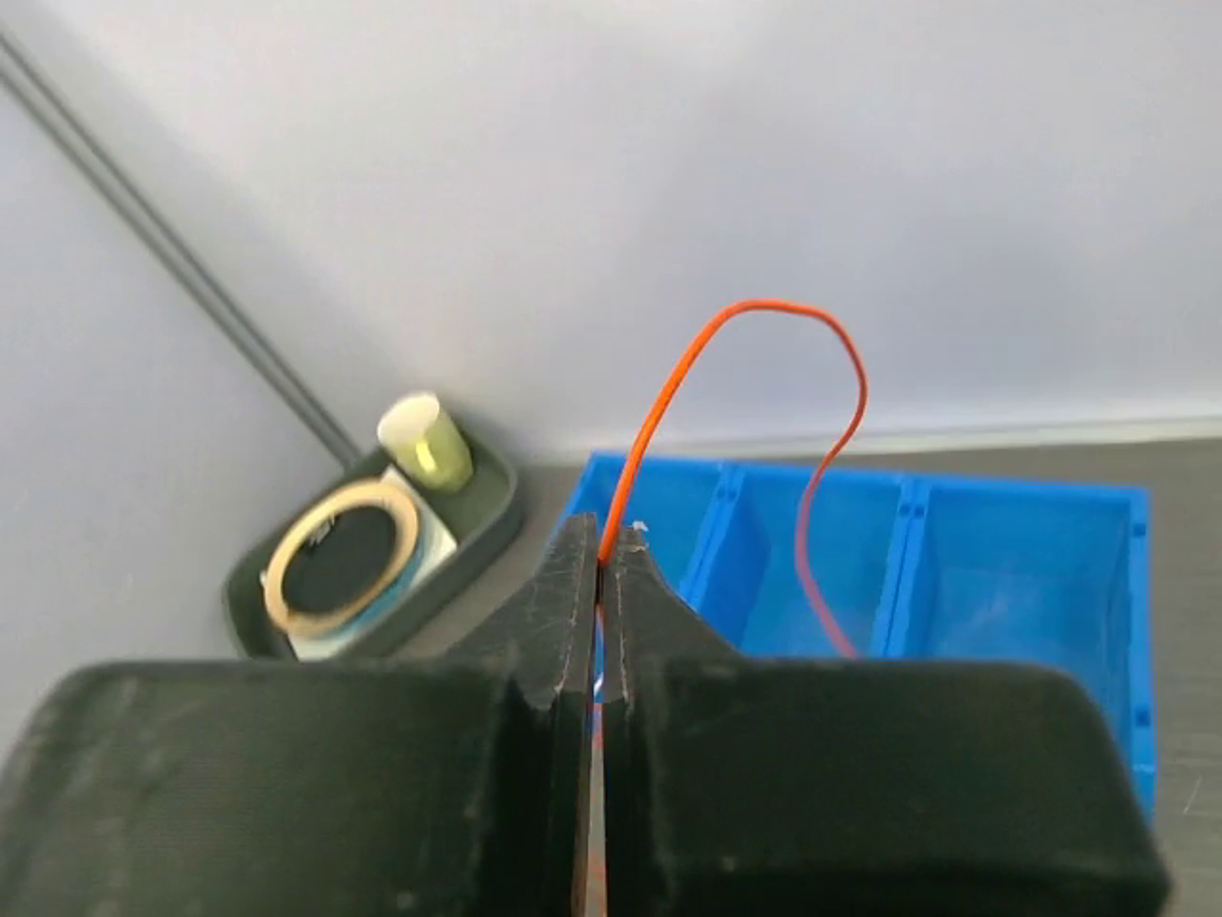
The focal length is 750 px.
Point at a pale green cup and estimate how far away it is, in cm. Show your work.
Pixel: (417, 430)
Edge pixels: (397, 403), (455, 489)
Apparent span = √((455 − 397)² + (489 − 403)²) = 104 px
Real span ≈ 12.4 cm
Depth = focal length × real span / apparent span = 750 × 12.4 / 104 = 89.4 cm
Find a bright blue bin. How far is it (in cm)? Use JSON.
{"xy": [936, 568], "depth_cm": 62.2}
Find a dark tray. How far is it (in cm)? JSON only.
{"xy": [482, 533], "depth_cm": 79.7}
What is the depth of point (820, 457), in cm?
79.5
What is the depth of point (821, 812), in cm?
3.1
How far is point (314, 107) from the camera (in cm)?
66.5
